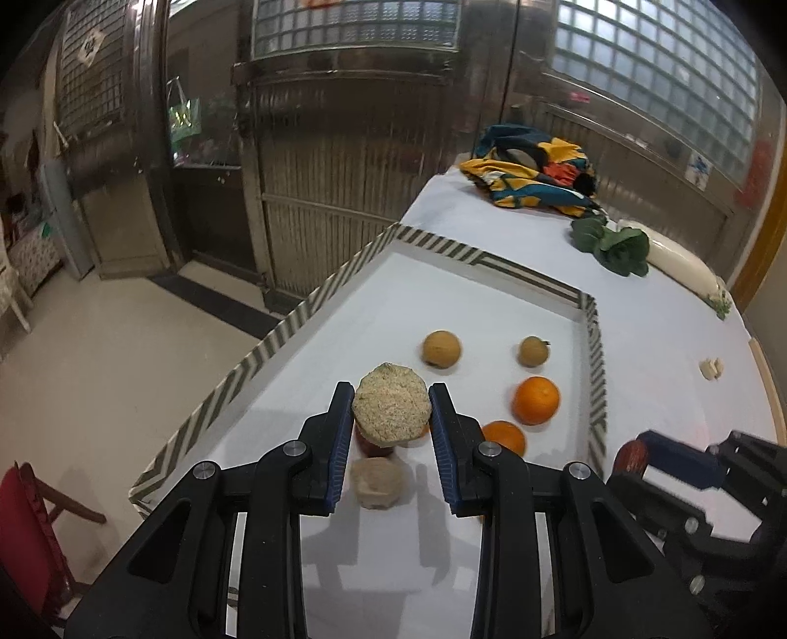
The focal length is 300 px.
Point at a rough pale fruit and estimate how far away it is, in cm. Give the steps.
Position in the image: (441, 349)
Opposite edges: (423, 341), (460, 356)
Span in the image = √((460 − 423)² + (356 − 341)²) = 40 px
Real span ≈ 2.9 cm
Depth = focal length × real span ÷ span in the image = 300 × 2.9 ÷ 40 = 21.8 cm
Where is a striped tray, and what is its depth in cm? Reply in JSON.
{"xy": [479, 265], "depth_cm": 29.4}
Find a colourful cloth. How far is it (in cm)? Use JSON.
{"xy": [515, 154], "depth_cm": 53.6}
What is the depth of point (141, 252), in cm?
137.6
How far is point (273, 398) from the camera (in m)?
0.189
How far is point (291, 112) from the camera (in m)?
0.716
